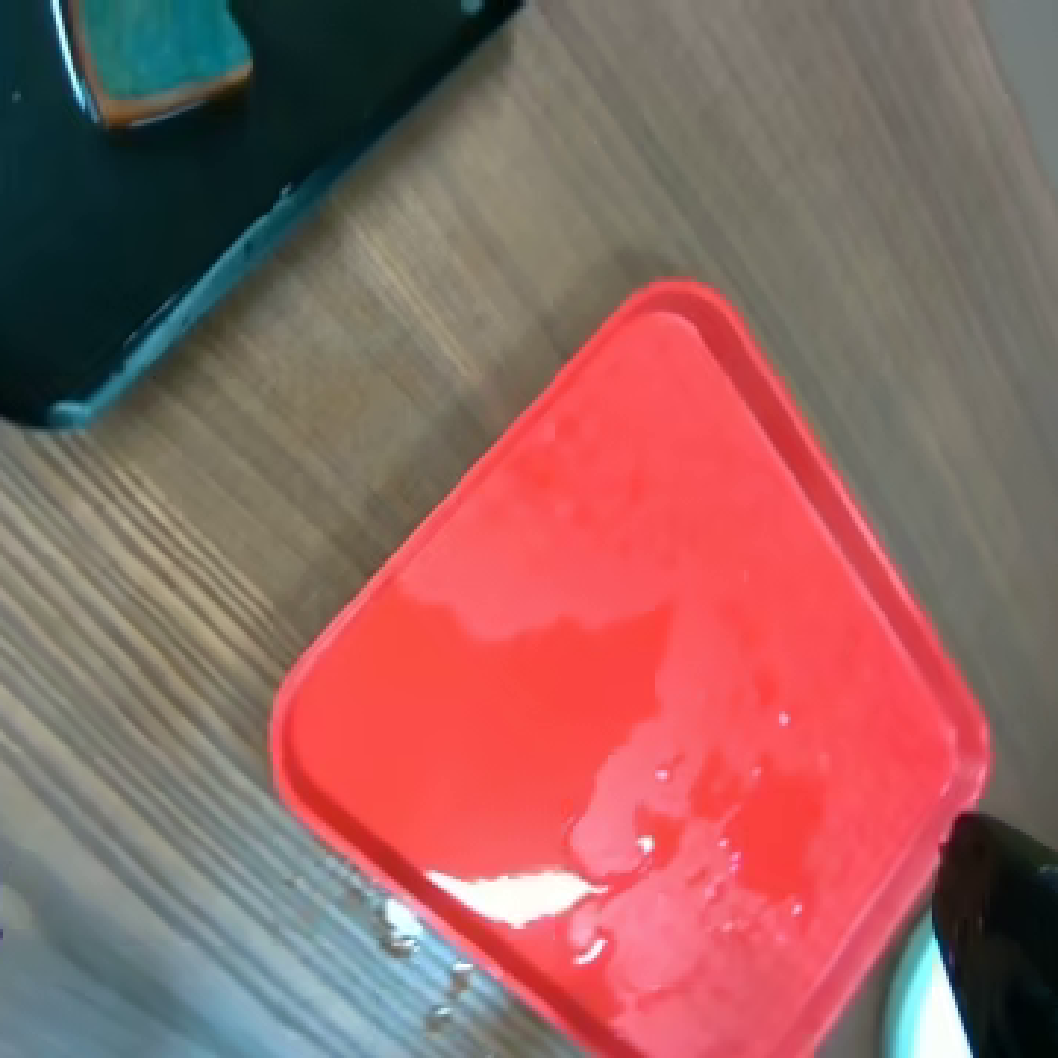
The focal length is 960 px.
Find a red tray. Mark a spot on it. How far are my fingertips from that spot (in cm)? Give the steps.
Where the fingertips would meet: pixel (454, 870), depth ≈ 9.5 cm
Red tray: pixel (633, 739), depth ≈ 46.7 cm
Ahead = object depth - fingertip depth = 46.7 - 9.5 = 37.2 cm
Right of the fingertips ≈ 8.4 cm
Down from the fingertips ≈ 6.7 cm
Distance = √(ahead² + right² + down²) = √(37.2² + 8.4² + 6.7²) = 38.7 cm
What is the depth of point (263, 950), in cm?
39.7
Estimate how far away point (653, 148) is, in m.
0.43
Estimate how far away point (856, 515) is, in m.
0.49
